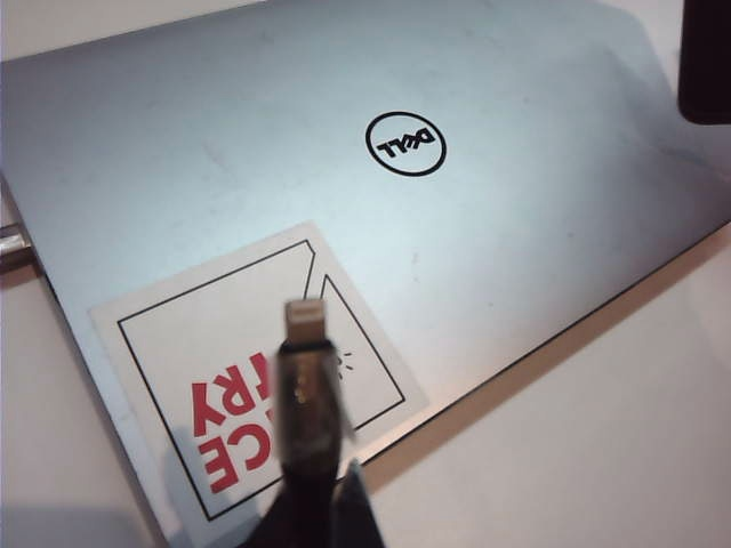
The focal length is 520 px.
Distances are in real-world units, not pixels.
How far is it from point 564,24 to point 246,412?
29.7 centimetres

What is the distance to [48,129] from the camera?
0.719ft

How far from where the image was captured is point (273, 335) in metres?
0.195

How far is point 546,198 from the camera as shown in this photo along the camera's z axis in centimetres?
25.3

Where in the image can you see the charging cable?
(306, 377)

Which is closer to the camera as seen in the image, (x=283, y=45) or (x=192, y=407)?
(x=192, y=407)

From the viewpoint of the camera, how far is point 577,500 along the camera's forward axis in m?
0.203

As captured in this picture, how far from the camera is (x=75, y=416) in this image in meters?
0.186

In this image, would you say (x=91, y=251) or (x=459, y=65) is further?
(x=459, y=65)

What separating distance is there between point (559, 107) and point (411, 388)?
0.185 metres

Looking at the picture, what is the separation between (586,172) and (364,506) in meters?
0.233

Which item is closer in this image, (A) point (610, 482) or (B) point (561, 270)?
(A) point (610, 482)

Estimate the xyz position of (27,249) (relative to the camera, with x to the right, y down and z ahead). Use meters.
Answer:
(-0.135, -0.010, 0.202)

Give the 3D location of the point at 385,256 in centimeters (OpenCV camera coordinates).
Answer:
(0.4, -0.8, 22.1)

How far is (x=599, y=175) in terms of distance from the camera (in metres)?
0.267

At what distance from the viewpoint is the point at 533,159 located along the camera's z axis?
0.264m

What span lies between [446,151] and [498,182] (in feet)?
0.098

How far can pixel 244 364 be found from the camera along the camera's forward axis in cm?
18.8
